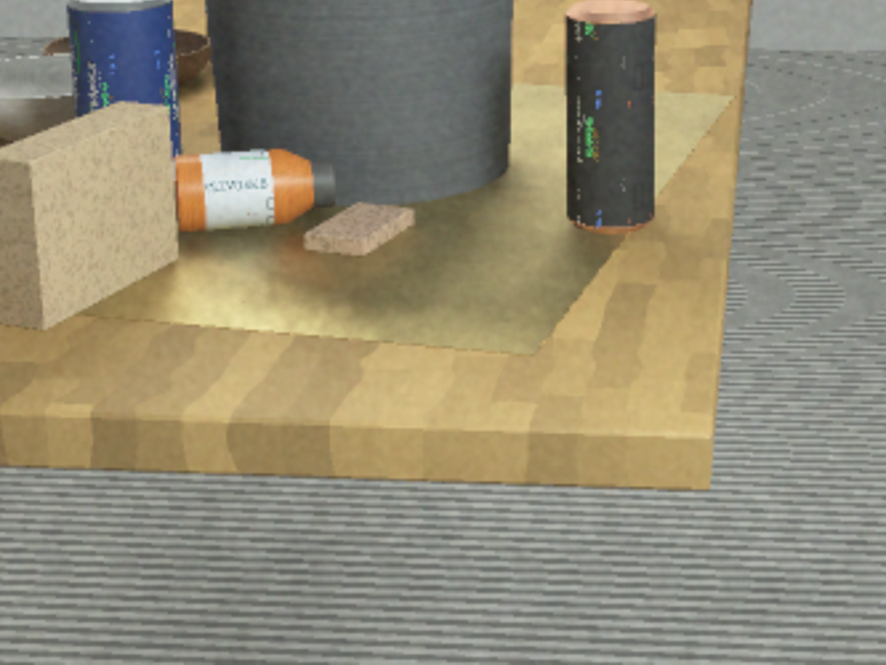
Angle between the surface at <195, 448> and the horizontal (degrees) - 90 deg
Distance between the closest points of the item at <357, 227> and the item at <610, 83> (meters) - 0.09 m
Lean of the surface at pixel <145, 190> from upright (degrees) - 0 deg
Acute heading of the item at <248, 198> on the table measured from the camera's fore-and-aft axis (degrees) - 80 deg
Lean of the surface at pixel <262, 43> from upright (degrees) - 2 deg
